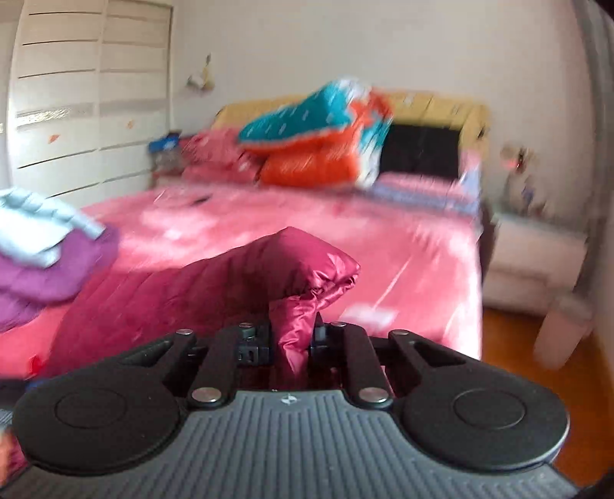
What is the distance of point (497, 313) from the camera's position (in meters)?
1.06

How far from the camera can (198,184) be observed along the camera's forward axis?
1560 mm

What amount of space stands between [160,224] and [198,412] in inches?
36.70

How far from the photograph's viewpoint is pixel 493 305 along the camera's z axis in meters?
1.08

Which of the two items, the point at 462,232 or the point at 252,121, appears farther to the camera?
the point at 252,121

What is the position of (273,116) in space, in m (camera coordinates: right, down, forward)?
(-0.117, -0.599, 1.188)

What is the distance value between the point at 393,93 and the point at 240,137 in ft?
2.80

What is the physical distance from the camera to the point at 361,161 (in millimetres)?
1031

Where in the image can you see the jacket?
(302, 276)

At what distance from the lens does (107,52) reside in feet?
5.07

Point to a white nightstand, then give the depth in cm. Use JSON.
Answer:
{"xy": [537, 261], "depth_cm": 87.3}

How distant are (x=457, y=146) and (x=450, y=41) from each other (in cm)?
70.2

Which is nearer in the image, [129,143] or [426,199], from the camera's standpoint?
[426,199]

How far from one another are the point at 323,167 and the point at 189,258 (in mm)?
686

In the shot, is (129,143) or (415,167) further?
(129,143)

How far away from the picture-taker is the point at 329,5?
129.7cm

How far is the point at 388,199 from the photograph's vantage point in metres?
1.12

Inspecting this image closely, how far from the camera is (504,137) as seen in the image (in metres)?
1.11

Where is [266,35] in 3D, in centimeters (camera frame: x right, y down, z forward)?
(-22.5, -150.3, 157.9)
